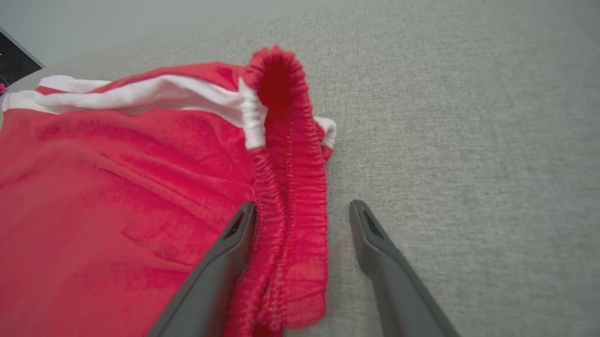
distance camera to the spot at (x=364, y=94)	12.9 cm
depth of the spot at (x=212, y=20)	26.4 cm
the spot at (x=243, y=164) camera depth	11.3 cm
